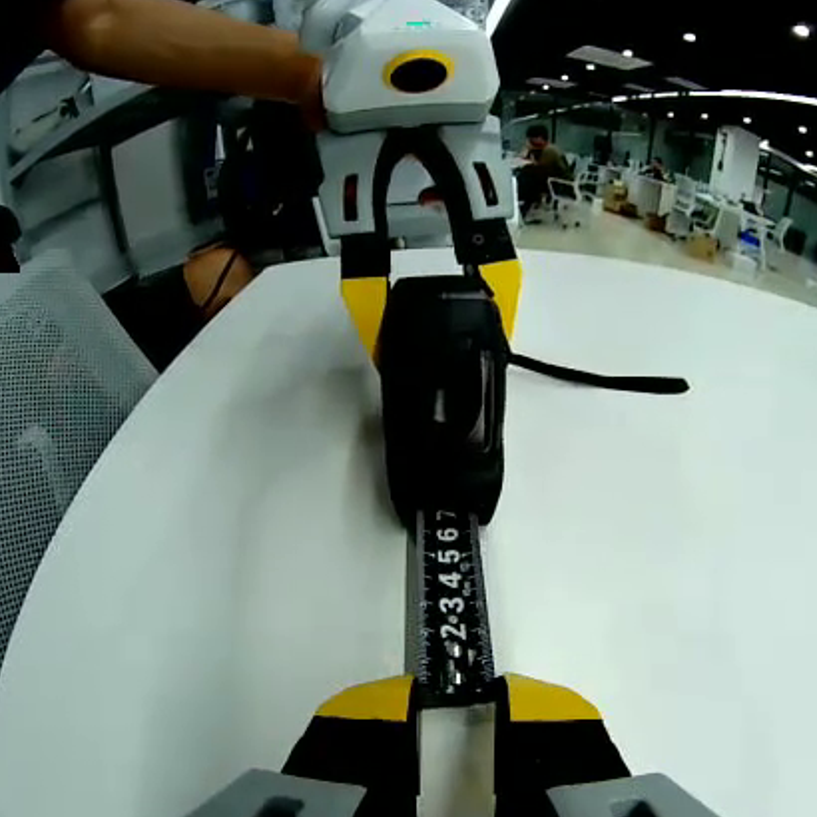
<question>Depth estimate for the thin black strap near <642, 385>, please.</question>
<answer>261 millimetres</answer>
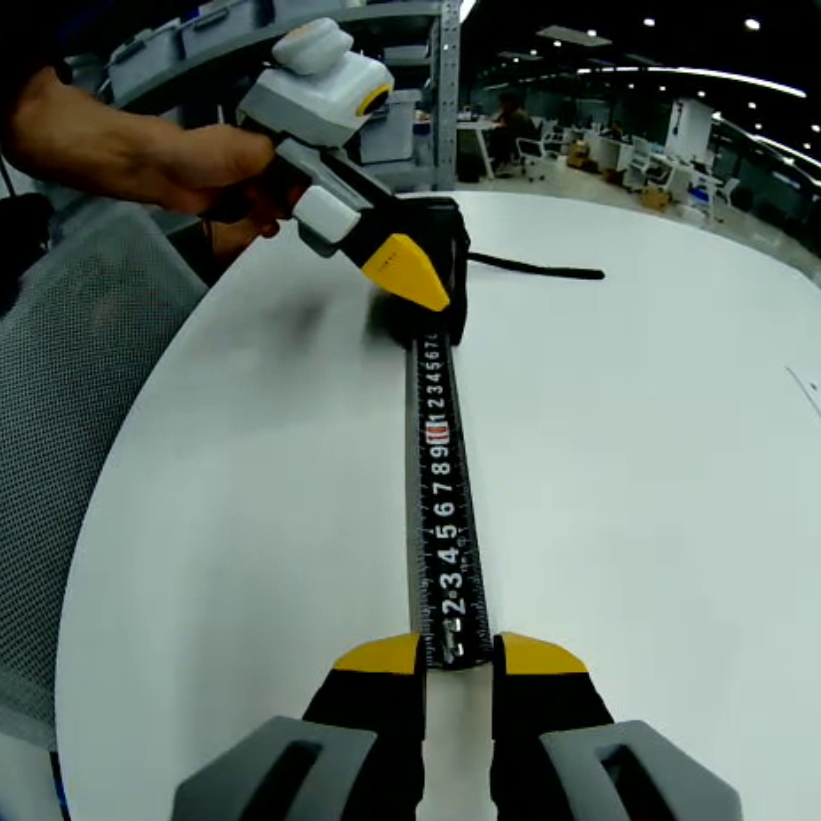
<question>Depth estimate for the thin black strap near <478, 257>, please.</question>
<answer>312 millimetres</answer>
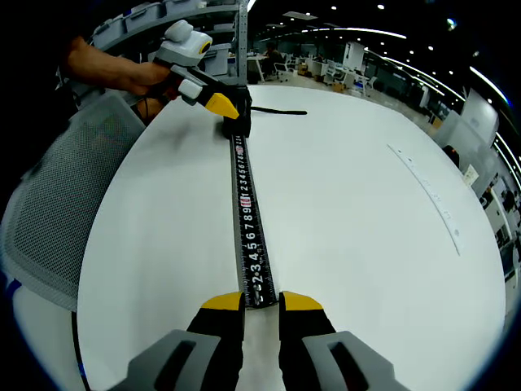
<question>Depth estimate for the tape measure, please.</question>
<answer>149 millimetres</answer>
